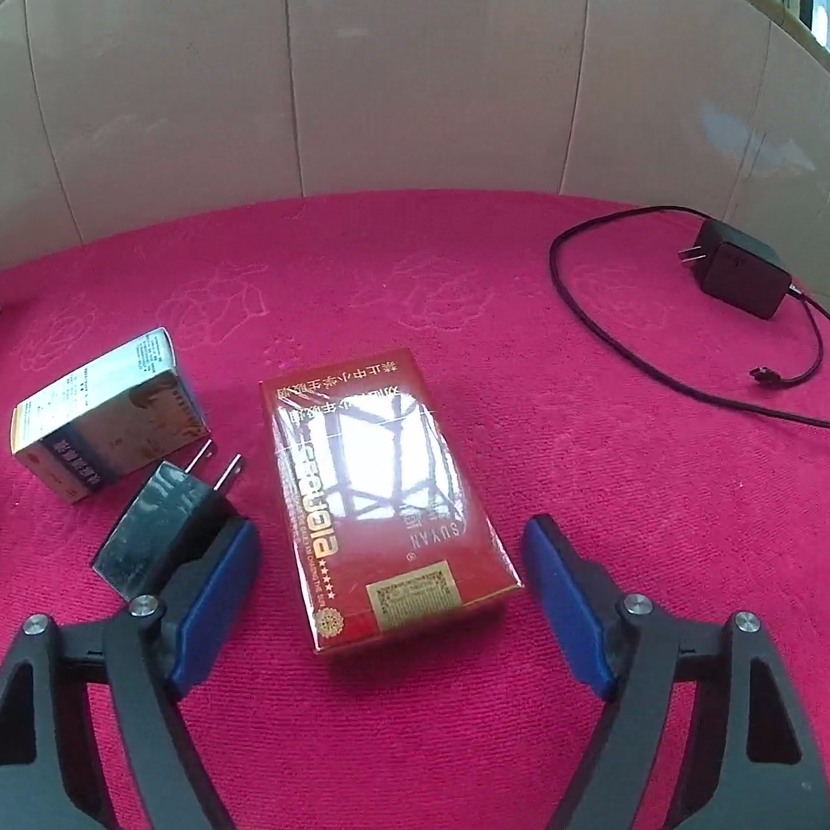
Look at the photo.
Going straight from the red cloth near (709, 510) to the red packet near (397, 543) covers 121 mm.
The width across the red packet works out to 48 mm.
